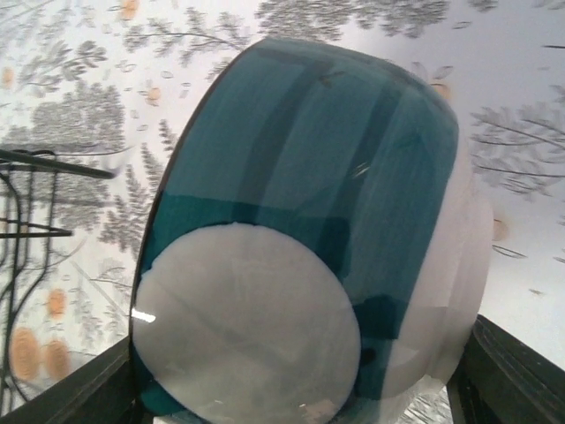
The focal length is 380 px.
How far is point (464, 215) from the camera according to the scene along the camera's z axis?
0.075m

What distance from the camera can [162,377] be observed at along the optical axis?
0.076m

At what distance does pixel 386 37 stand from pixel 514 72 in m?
0.054

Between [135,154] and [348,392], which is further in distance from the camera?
[135,154]

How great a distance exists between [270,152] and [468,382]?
65 millimetres

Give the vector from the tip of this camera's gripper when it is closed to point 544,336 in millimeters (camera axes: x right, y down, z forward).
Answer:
(90, 9, 37)

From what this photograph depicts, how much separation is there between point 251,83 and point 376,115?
26 millimetres

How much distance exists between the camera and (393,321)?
69mm

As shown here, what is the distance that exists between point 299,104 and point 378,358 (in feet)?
0.165

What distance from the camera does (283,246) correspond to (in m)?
0.070

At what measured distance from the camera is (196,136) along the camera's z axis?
0.076m

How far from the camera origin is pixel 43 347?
272 millimetres

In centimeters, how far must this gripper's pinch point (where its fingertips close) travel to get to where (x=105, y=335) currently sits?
19.2

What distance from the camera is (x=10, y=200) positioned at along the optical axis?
11.93 inches

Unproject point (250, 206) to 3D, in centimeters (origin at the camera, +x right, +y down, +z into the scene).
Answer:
(-0.6, -0.1, 7.1)

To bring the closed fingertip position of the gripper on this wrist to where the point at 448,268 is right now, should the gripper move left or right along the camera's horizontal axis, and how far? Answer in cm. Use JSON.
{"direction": "right", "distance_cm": 2.9}

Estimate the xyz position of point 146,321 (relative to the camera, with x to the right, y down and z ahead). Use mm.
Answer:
(-27, 22, 75)

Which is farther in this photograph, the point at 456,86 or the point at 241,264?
the point at 456,86

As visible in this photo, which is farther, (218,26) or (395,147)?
(218,26)

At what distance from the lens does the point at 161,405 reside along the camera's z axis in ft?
0.254

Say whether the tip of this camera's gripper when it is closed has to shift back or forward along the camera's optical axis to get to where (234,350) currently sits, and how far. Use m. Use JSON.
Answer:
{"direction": "back", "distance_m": 0.022}

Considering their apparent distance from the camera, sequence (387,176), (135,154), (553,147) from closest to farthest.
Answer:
1. (387,176)
2. (553,147)
3. (135,154)

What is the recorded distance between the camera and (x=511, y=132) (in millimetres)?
140

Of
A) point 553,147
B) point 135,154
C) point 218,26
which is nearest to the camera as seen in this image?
point 553,147

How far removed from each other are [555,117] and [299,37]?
11.5 cm

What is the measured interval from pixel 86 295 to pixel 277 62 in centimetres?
23.3

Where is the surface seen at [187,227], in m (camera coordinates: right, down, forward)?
(-0.018, 0.003, 0.073)
